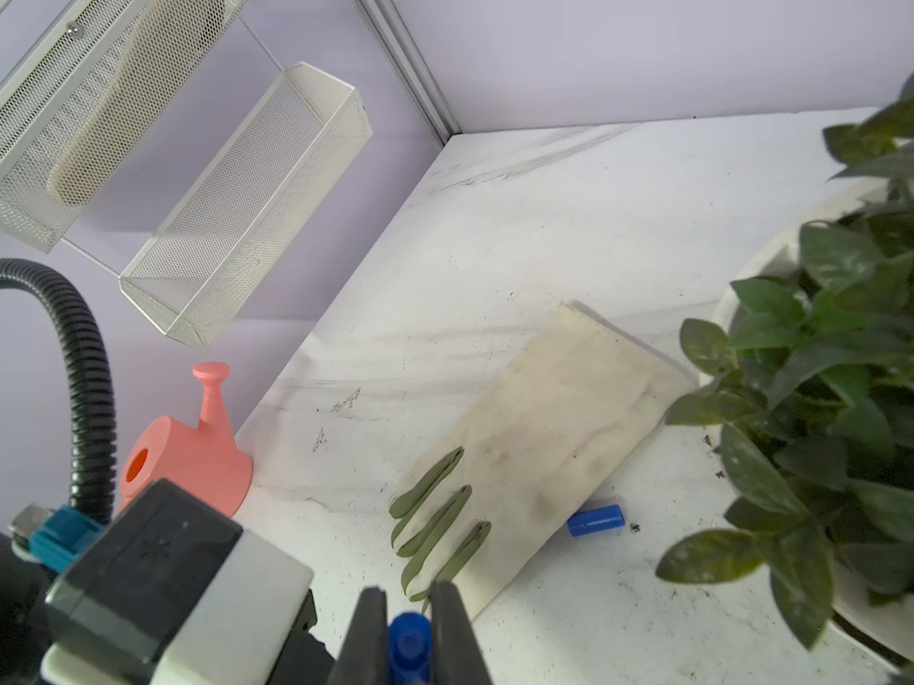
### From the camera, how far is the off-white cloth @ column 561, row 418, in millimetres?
The depth is 326 millimetres.

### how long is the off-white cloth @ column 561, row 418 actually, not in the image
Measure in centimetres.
Looks like 25.7 centimetres.

